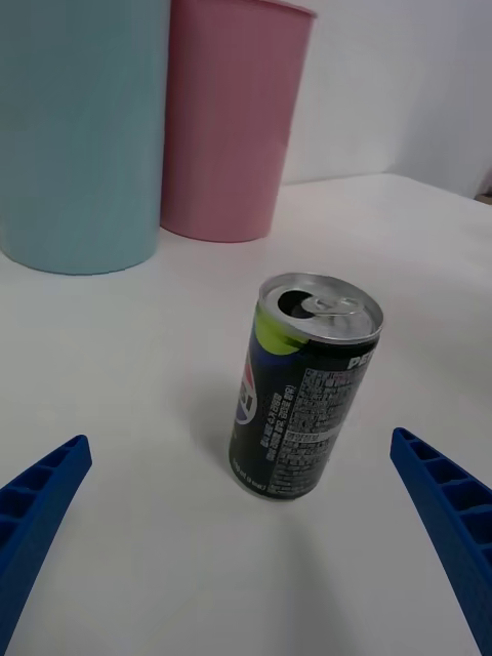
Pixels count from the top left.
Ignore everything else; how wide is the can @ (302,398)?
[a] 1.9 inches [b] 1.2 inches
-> [a] 1.9 inches
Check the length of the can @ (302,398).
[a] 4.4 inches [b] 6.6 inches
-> [a] 4.4 inches
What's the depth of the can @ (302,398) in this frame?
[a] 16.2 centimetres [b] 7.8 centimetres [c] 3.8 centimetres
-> [a] 16.2 centimetres
